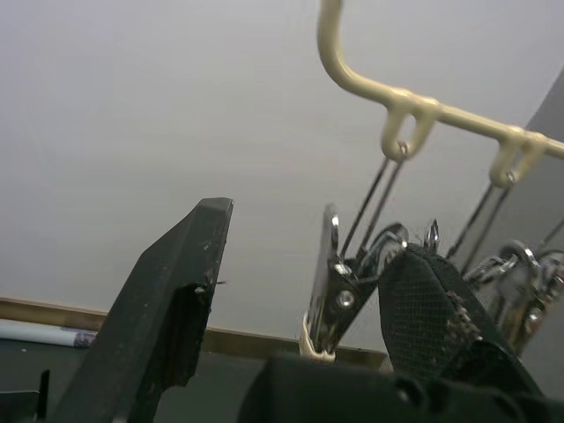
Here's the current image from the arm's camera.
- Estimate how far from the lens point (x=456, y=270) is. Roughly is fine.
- 8 cm
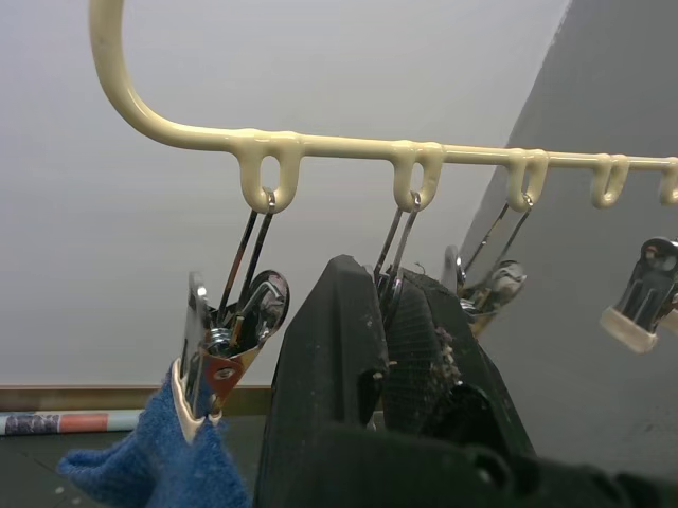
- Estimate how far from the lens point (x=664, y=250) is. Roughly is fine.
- 19 cm
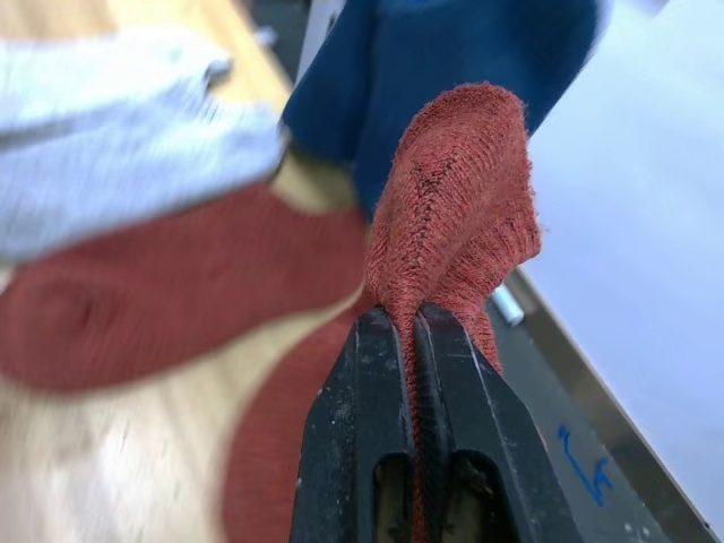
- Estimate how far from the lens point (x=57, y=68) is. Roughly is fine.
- 28 cm
